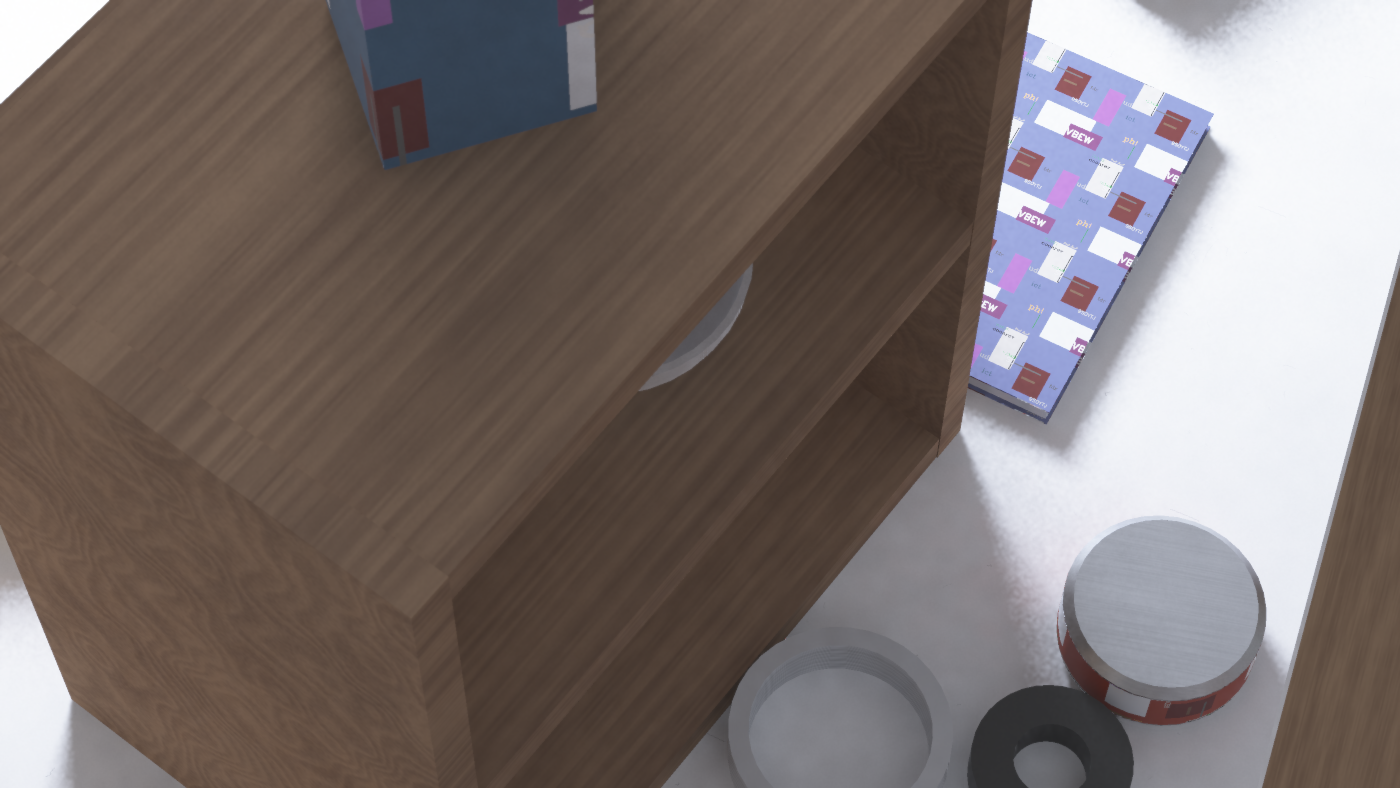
depth from camera for the can at [1161, 620]
a: 0.63 metres b: 2.89 metres c: 1.35 metres
Answer: c
depth from camera for pixel [806, 657]
a: 0.44 metres b: 1.36 metres c: 0.78 metres
Answer: b
depth from camera for pixel [597, 726]
a: 0.64 metres b: 1.35 metres c: 2.82 metres
Answer: b
depth from camera for pixel [775, 658]
a: 0.38 metres b: 0.72 metres c: 1.36 metres d: 0.20 metres
Answer: c
depth from camera for pixel [279, 243]
a: 1.04 metres b: 0.55 metres
Answer: a
depth from camera for pixel [696, 750]
a: 6.18 metres b: 13.17 metres c: 2.90 metres d: 1.36 metres
Answer: d
which is deeper pixel [375, 409] or pixel [1066, 105]
a: pixel [375, 409] b: pixel [1066, 105]
Answer: b
